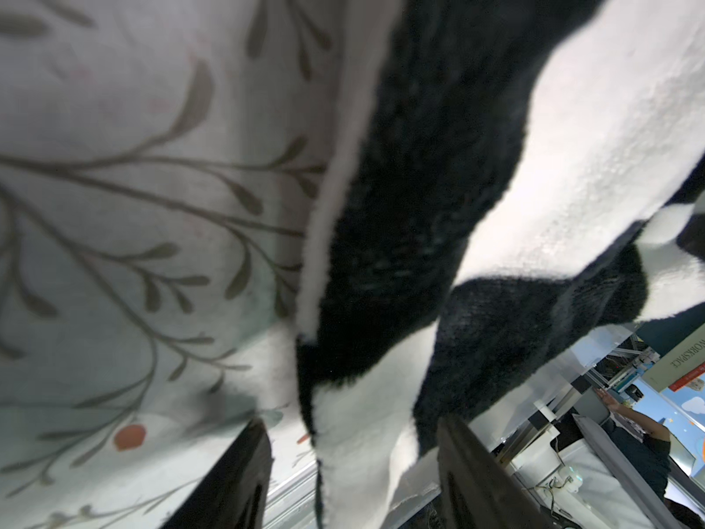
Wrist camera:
**How far does the sign near (x=684, y=359) lie from the point of view of this shot, in centimetres?**
54.3 cm.

**What depth does the camera see the spot at pixel (x=553, y=89) at, in centimetres?**
6.0 cm.

**What's the depth to the spot at pixel (x=592, y=445), in centimetres?**
83.8 cm.

